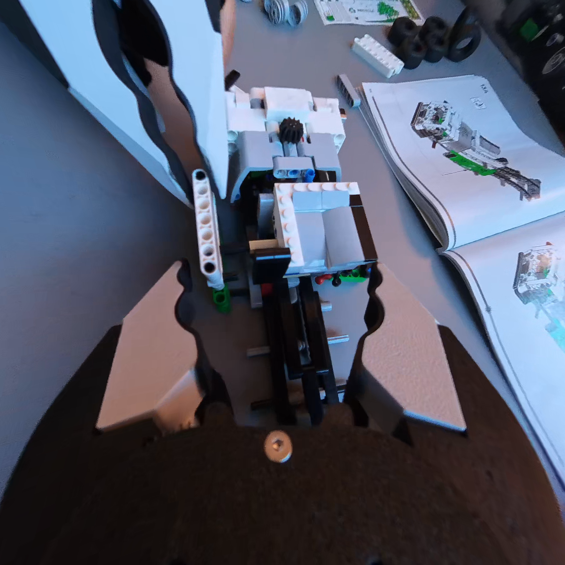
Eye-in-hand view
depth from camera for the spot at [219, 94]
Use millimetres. Roughly 107 mm from the viewpoint.
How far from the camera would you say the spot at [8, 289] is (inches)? It's about 5.7 in away.
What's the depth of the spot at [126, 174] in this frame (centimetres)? Roughly 17.9 cm from the viewpoint.
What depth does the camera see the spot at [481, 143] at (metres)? It's roughly 0.247 m from the lens.
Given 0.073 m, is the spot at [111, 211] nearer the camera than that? No.
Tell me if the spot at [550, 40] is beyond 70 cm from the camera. No.
